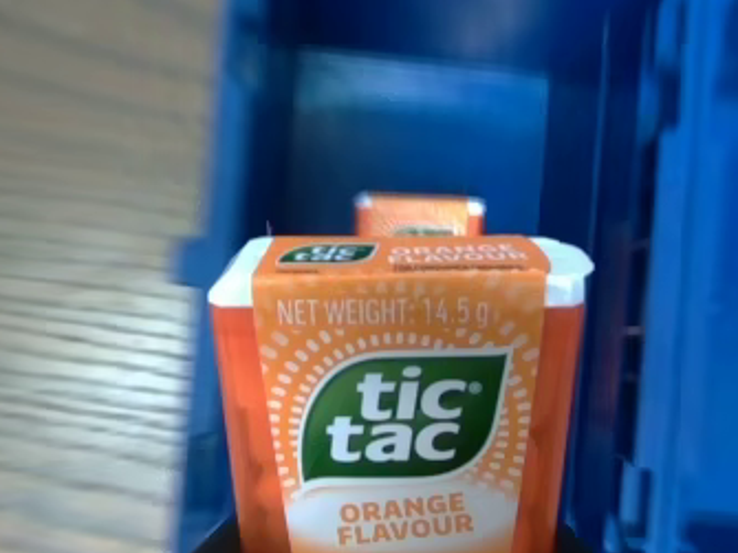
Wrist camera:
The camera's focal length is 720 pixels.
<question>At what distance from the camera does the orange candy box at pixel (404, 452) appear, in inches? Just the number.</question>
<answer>3.0</answer>
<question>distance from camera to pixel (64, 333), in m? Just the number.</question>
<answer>0.220</answer>
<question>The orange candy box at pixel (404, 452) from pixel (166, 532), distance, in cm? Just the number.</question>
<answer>16.5</answer>
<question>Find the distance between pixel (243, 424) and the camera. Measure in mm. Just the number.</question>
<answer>77</answer>
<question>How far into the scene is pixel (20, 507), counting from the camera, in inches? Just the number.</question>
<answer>8.5</answer>
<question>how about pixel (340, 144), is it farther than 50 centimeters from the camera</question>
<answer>Nope.</answer>
